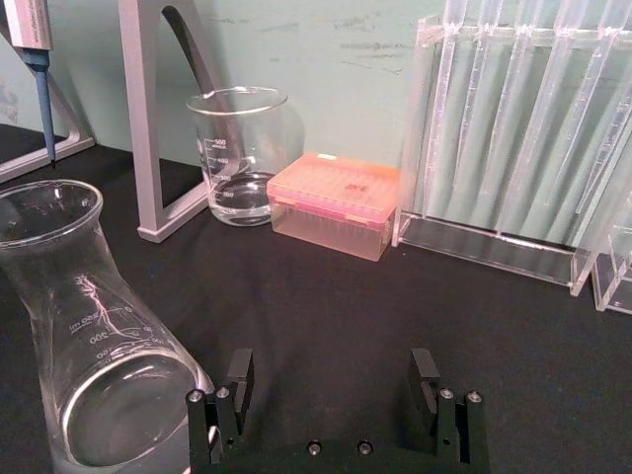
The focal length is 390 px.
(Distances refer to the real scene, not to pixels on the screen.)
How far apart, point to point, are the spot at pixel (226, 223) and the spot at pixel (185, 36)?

180 mm

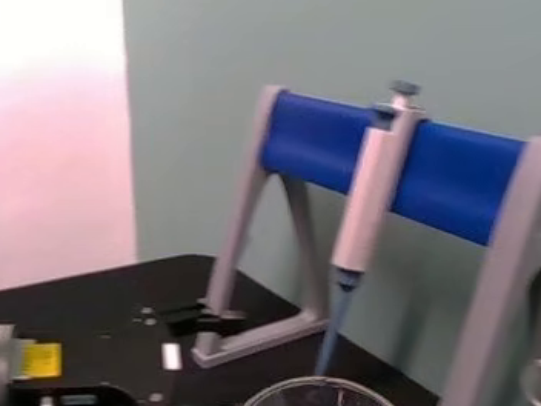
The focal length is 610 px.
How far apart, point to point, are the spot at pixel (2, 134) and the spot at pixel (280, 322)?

580 mm

